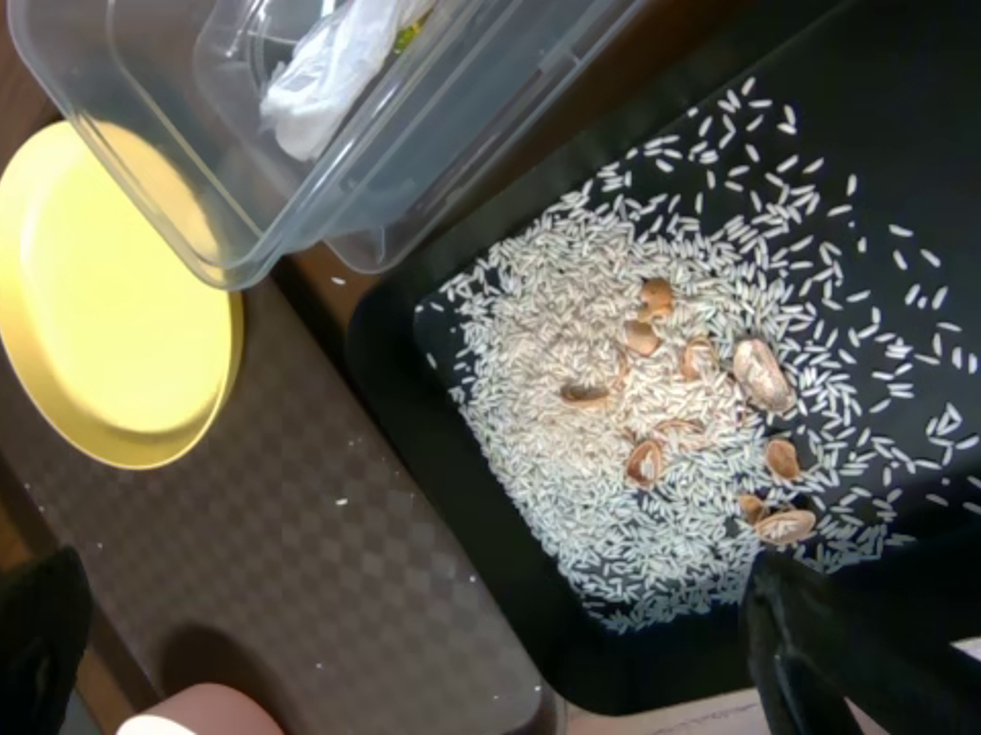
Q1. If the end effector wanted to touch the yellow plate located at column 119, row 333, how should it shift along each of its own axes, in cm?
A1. 16.4 to the left, 6.8 down, 27.4 forward

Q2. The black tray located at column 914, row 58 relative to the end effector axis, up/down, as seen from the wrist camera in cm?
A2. 7.3 up

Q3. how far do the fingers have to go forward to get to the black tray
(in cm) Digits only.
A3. 14.2

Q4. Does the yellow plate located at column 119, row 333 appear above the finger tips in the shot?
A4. yes

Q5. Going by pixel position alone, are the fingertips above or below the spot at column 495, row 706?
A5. above

